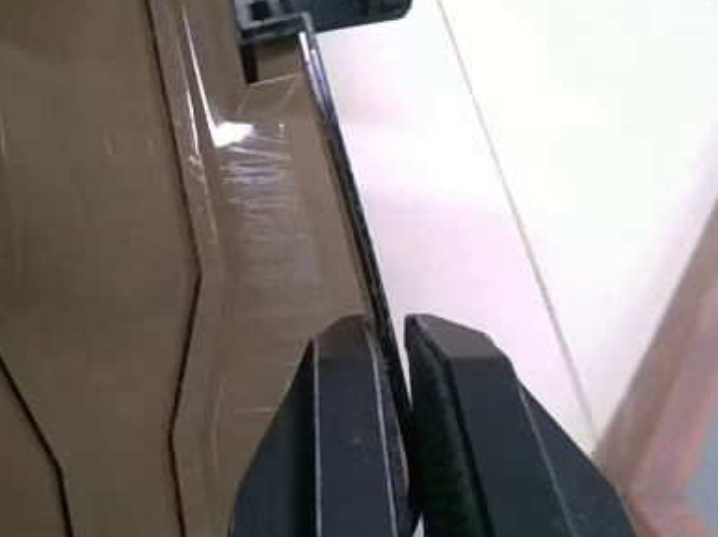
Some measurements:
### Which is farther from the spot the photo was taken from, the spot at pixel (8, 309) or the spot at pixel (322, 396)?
The spot at pixel (8, 309).

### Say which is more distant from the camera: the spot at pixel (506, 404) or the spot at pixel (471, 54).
The spot at pixel (471, 54).

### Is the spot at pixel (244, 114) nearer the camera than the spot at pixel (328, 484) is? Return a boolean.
False

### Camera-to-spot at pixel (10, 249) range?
11.2 centimetres.

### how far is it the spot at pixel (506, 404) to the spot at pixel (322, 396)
1.8 centimetres.

